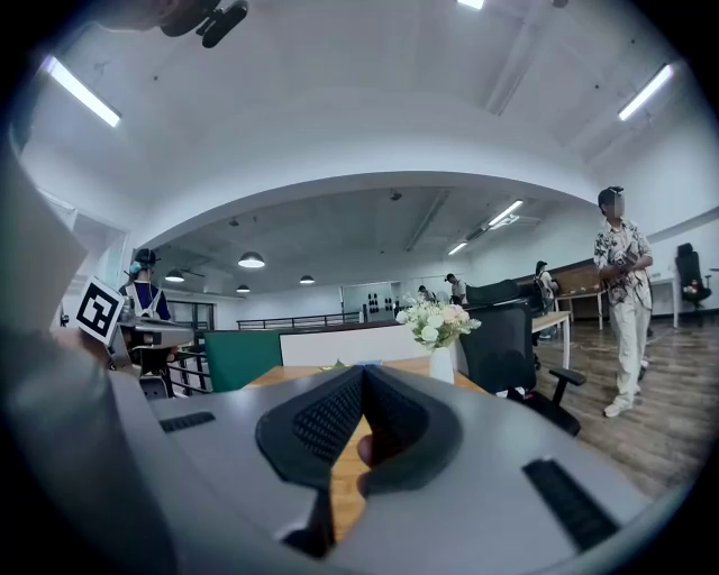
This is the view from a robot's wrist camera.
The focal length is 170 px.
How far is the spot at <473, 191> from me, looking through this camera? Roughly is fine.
Somewhere near 3.1 meters.
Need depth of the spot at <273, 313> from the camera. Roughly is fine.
5.3 meters.
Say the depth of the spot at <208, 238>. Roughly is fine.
3.6 meters from the camera.
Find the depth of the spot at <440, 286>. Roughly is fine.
Looks like 5.2 meters.
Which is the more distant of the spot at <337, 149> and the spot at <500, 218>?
That would be the spot at <500, 218>.
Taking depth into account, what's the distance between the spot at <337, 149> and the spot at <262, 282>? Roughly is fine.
Close to 5.5 meters.
